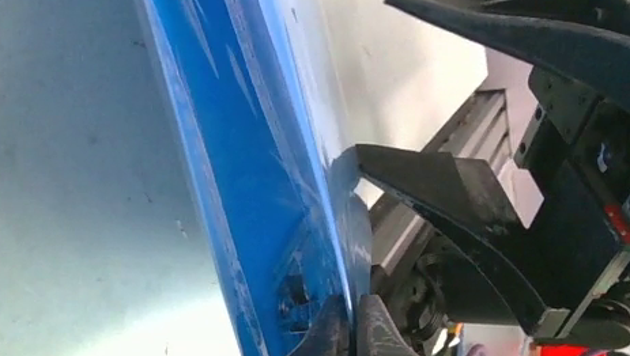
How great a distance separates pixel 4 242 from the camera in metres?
0.143

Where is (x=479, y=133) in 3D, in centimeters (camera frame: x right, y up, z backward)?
(15.5, 4.1, -54.4)

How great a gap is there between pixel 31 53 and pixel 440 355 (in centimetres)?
33.3

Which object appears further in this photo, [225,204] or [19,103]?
[19,103]

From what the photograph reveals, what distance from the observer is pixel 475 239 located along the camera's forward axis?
254 mm

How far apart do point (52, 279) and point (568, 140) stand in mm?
197

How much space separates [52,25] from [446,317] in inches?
11.64

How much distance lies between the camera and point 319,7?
284mm

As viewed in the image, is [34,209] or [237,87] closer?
[237,87]

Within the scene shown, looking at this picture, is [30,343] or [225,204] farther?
[30,343]

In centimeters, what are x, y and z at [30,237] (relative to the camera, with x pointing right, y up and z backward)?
(-7.0, -1.5, -14.9)

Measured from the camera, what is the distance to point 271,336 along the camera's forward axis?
0.127 meters

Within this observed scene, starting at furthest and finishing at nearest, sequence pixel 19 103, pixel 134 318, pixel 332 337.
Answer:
pixel 134 318 > pixel 19 103 > pixel 332 337

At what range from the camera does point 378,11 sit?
34.9 cm

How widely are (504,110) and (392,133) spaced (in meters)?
0.328

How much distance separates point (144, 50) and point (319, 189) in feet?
0.298

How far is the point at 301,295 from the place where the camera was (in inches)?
5.04

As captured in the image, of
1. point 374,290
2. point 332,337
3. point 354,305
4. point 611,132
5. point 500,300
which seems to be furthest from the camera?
point 500,300

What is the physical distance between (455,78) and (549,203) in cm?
25.7

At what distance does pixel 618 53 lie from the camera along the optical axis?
7.18 inches

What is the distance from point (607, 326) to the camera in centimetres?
30.0

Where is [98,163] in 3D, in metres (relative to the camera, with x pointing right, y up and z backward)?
(-0.060, 0.003, -0.169)

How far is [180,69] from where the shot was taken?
11.5cm
